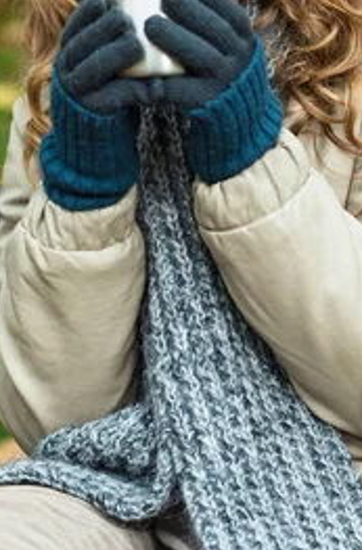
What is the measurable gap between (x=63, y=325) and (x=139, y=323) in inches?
4.6

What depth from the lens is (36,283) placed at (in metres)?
2.31

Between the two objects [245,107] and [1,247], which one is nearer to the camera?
[245,107]

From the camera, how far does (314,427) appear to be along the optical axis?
7.46ft

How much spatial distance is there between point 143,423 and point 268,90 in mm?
476

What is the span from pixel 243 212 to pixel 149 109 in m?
0.32

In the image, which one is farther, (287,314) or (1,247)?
(1,247)

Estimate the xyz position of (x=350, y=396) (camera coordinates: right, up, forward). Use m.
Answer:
(0.21, -0.15, 2.22)

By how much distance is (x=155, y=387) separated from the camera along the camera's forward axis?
7.51 feet

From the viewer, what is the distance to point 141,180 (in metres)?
2.41

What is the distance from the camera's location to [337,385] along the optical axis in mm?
2217

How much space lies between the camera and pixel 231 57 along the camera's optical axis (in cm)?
209

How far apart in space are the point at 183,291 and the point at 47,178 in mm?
231

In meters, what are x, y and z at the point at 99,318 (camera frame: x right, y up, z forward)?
(-0.11, -0.06, 2.33)

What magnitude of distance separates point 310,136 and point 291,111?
0.14 feet

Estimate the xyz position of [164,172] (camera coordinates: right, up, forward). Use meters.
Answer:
(-0.02, 0.14, 2.39)

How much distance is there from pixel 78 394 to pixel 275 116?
496 millimetres

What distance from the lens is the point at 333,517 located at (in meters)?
2.21

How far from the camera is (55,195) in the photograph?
2252 mm

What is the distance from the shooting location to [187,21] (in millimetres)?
2060
